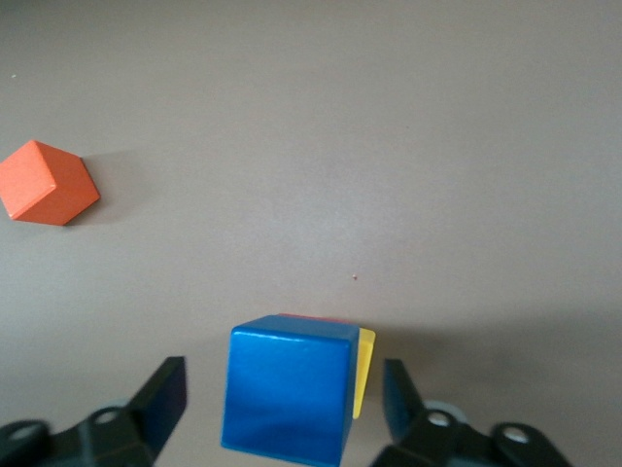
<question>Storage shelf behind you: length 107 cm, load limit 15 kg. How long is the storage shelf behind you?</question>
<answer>The storage shelf behind you is 107 cm long.</answer>
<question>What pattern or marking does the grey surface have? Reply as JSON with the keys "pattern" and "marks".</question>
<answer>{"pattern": "plain", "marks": "a few tiny specks"}</answer>
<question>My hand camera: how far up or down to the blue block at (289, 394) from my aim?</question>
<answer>0.4 cm down</answer>
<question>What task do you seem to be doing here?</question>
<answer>Picking up or gathering blocks</answer>
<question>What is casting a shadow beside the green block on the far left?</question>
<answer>That block is orange, not green; it casts its own shadow.</answer>
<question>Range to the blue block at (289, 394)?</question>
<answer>about 15.3 cm</answer>
